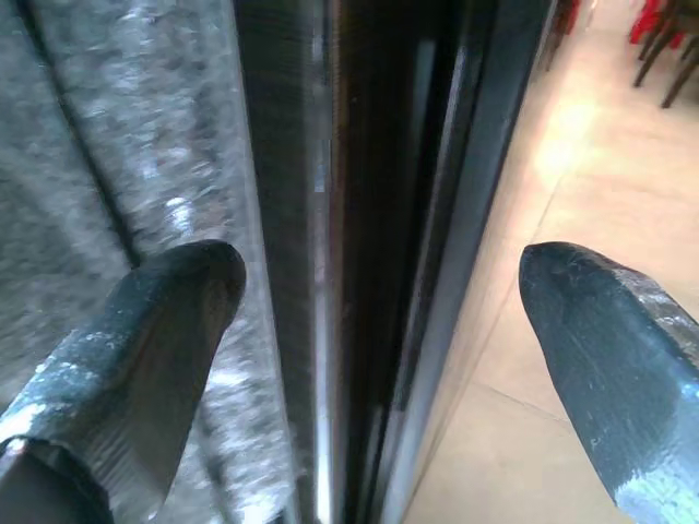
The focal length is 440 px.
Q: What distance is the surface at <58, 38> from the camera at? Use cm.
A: 9.3 cm
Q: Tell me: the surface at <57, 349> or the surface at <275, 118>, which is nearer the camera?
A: the surface at <57, 349>
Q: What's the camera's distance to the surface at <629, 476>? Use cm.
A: 6.5 cm
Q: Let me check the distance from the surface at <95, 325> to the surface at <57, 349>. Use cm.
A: 0.5 cm
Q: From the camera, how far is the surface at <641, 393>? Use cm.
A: 6.1 cm
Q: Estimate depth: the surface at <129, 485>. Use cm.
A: 5.7 cm
